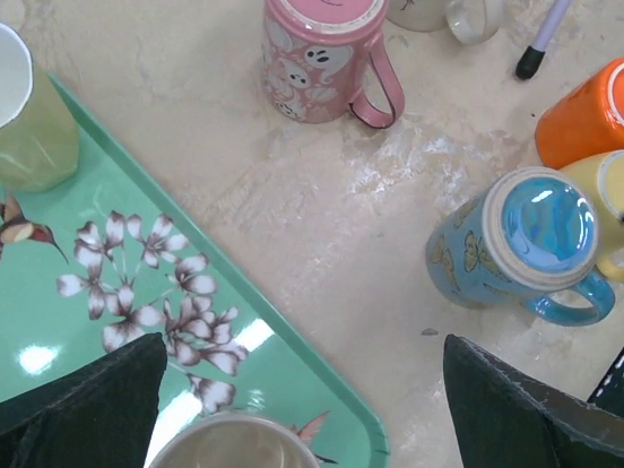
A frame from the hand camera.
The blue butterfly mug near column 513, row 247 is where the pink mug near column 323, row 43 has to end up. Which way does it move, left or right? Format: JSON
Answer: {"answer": "right"}
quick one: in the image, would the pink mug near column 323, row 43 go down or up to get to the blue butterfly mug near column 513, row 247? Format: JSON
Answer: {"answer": "down"}
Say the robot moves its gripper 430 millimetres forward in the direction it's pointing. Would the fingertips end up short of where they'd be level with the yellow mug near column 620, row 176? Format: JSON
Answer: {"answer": false}
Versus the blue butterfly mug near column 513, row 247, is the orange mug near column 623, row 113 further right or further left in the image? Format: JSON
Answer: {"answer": "right"}
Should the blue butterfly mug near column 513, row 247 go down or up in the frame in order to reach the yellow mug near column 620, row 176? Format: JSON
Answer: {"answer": "up"}
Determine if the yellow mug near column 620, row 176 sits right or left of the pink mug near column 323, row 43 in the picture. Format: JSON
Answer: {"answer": "right"}
